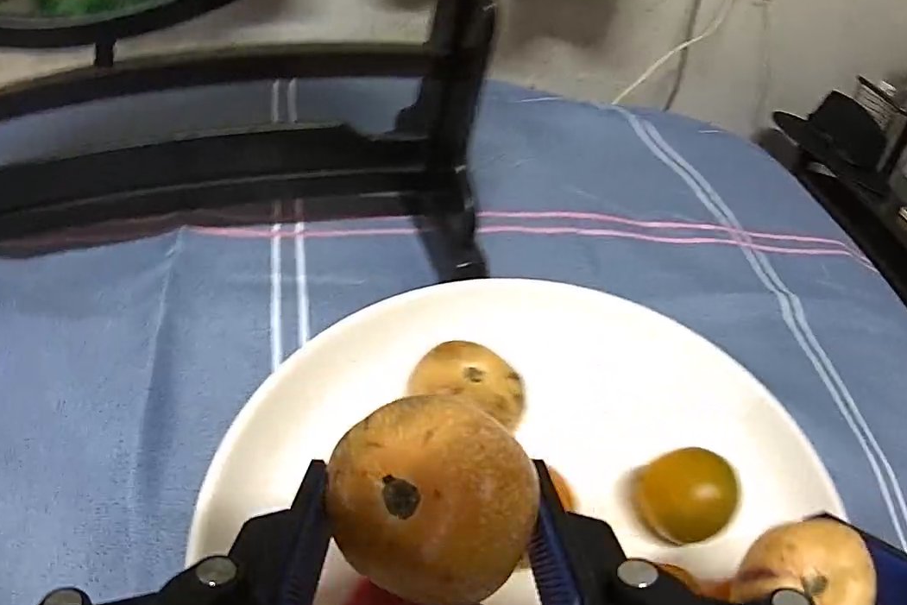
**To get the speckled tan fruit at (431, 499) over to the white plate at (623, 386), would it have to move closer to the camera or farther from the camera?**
farther

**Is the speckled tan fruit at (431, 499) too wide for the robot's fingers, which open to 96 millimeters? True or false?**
false

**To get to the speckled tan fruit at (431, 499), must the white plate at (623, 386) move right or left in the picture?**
left

